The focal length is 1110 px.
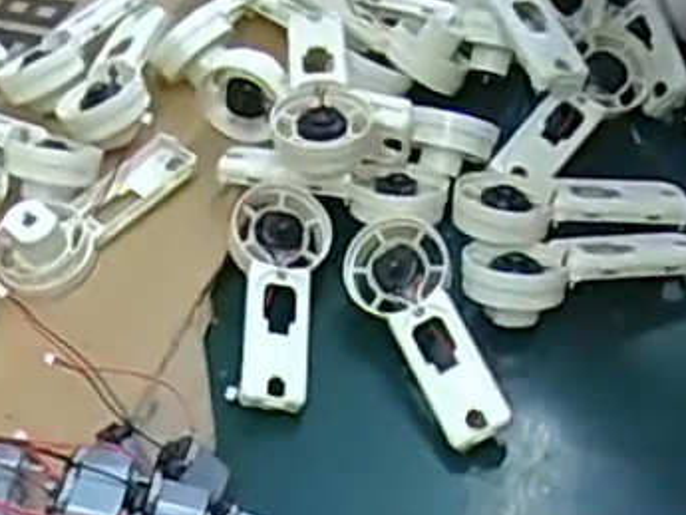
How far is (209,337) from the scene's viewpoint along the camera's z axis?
17.10 inches

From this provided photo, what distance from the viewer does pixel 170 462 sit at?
1.181 feet

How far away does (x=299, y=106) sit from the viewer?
446 millimetres

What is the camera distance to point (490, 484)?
398 millimetres

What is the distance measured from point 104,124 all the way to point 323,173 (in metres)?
0.103

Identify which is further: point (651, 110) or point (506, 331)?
point (651, 110)

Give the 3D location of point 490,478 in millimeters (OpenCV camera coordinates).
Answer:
(52, 79, 398)

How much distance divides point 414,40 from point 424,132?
0.170ft

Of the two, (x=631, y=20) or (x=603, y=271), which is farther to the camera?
(x=631, y=20)

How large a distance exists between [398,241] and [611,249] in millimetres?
82

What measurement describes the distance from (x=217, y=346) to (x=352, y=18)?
0.539ft

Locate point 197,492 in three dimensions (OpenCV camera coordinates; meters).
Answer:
(-0.047, 0.076, 0.356)

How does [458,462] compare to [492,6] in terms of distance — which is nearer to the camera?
[458,462]

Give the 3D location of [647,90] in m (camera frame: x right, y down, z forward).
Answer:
(0.131, -0.072, 0.490)

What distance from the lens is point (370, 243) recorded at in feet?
1.412

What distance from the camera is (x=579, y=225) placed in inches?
17.26

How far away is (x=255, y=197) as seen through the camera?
0.445 meters

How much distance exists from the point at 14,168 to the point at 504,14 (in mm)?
217

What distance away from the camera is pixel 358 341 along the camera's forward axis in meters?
0.420

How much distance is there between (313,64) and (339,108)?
3.4 centimetres

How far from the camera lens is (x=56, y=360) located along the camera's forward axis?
382mm
